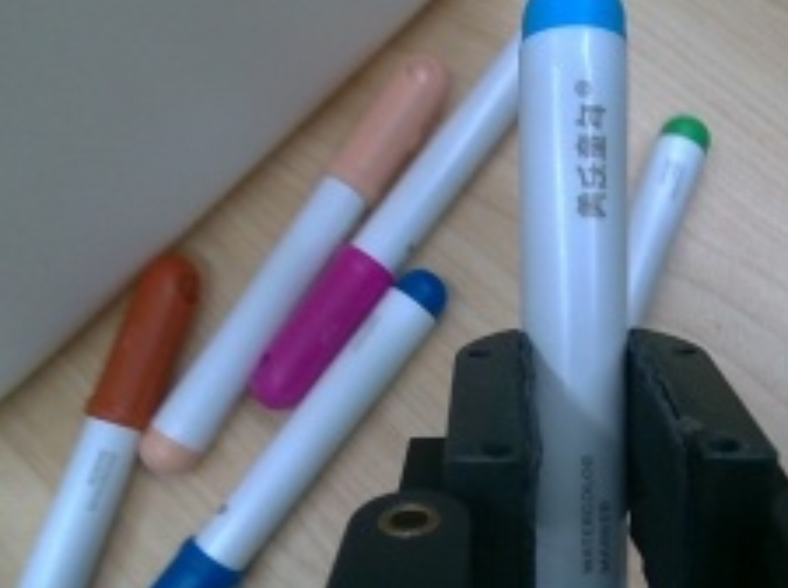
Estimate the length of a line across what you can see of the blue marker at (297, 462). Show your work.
Real size ≈ 1.4 cm
Edges: (270, 442), (315, 476)
Apparent size = √((315 - 270)² + (476 - 442)²) = 56 px
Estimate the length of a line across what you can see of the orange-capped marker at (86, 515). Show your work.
Real size ≈ 1.4 cm
Edges: (53, 502), (108, 524)
Apparent size = √((108 - 53)² + (524 - 502)²) = 59 px
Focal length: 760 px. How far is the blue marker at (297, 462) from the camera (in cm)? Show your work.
Distance from the camera = focal length × real size / apparent size = 760 × 1.4 / 56 = 19.0 cm
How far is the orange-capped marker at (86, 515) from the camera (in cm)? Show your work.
Distance from the camera = focal length × real size / apparent size = 760 × 1.4 / 59 = 18.0 cm
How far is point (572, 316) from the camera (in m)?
0.095
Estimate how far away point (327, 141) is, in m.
0.223
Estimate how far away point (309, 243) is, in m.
0.202
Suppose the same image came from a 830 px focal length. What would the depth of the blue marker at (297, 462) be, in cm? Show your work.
Distance from the camera = focal length × real size / apparent size = 830 × 1.4 / 56 = 20.8 cm
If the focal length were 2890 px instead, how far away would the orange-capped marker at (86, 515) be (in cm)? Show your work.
Distance from the camera = focal length × real size / apparent size = 2890 × 1.4 / 59 = 68.6 cm
